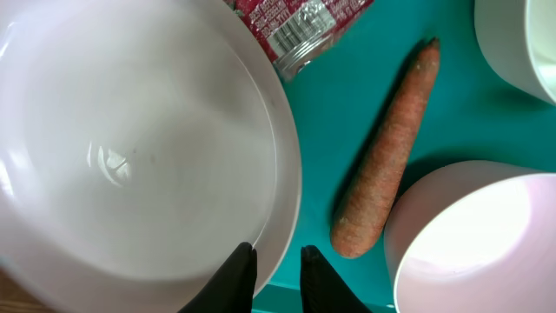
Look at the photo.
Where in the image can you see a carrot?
(387, 175)
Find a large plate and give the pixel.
(131, 156)
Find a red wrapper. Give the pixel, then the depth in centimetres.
(300, 27), 13.5 centimeters
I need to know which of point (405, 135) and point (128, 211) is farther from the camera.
point (128, 211)
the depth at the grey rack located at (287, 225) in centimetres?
Can't see any grey rack
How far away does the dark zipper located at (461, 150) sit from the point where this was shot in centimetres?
Not in the image
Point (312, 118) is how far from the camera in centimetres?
16.2
